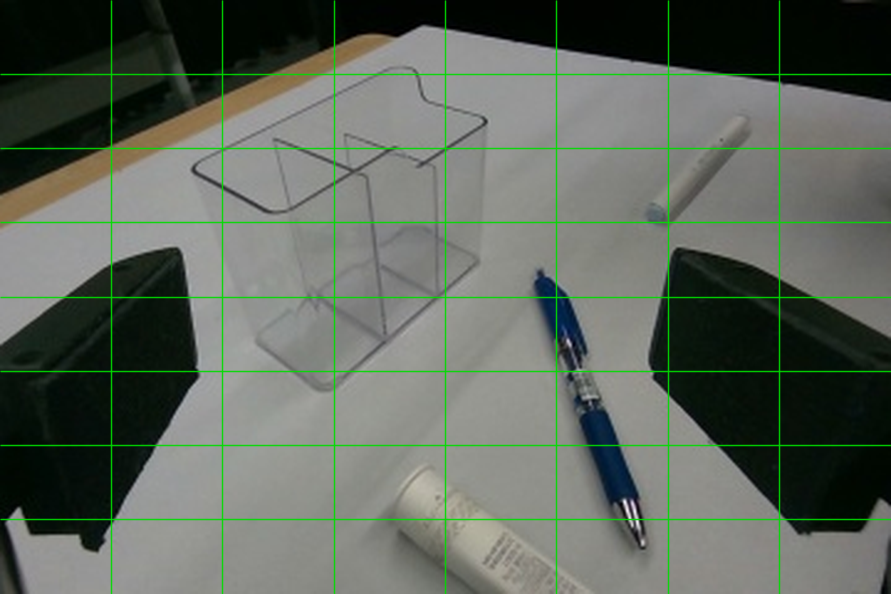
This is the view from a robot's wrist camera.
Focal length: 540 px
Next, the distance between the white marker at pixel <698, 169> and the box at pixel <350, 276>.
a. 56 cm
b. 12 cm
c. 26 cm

c.

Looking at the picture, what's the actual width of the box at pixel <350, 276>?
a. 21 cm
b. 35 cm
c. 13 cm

c.

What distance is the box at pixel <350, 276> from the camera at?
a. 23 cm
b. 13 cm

a.

